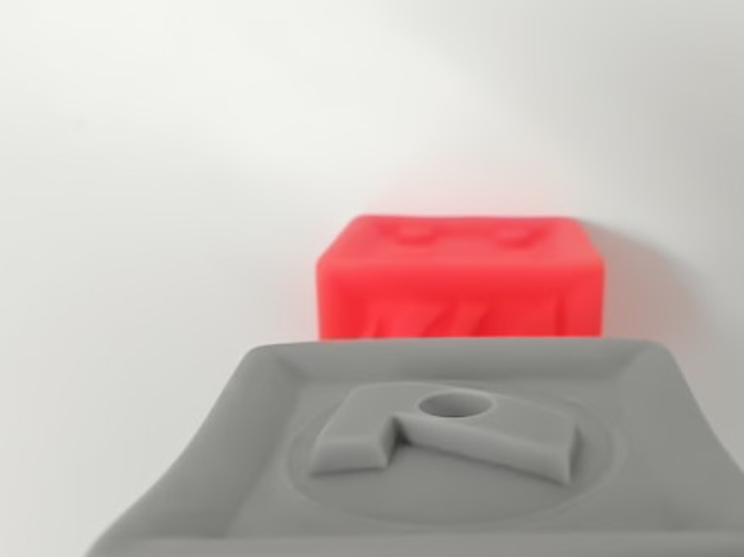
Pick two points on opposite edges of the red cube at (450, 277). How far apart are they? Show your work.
True span: about 5.4 cm
Edges: (317, 277), (603, 277)
Apparent span = 603 - 317 = 286 px
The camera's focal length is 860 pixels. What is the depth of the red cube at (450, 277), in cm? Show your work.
Depth = focal length * true span / apparent span = 860 * 5.4 / 286 = 16.2 cm
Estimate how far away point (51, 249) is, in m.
0.214
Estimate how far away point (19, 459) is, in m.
0.230
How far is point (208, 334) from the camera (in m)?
0.220
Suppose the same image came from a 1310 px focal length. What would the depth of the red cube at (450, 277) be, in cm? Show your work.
Depth = focal length * true span / apparent span = 1310 * 5.4 / 286 = 24.7 cm
